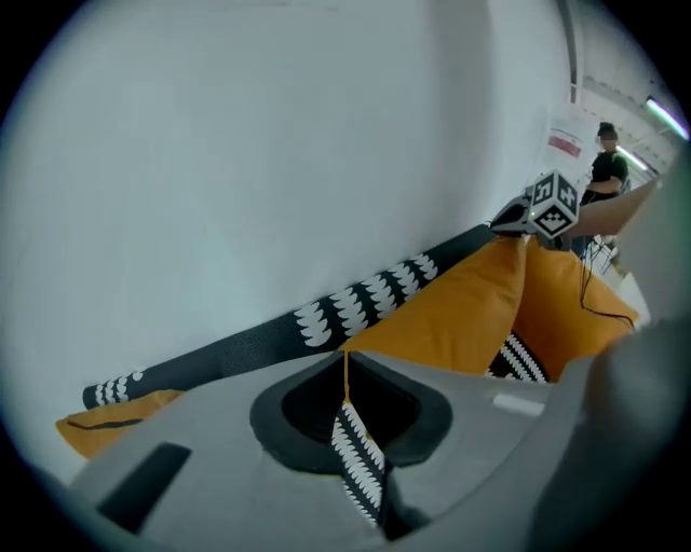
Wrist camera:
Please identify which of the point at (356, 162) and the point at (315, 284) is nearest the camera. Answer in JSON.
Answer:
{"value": "point at (356, 162)"}
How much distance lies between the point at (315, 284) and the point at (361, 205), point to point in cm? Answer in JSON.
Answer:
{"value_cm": 13.6}
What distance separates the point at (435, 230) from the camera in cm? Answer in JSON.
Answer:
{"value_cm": 33.7}
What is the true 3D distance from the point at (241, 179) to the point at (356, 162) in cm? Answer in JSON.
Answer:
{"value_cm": 12.4}
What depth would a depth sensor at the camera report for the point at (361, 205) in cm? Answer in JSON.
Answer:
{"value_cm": 20.7}
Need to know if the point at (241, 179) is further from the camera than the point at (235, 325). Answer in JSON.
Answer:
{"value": false}
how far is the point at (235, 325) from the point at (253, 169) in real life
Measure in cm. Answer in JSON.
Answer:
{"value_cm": 21.9}
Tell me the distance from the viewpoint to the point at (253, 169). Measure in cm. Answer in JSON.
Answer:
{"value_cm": 12.3}
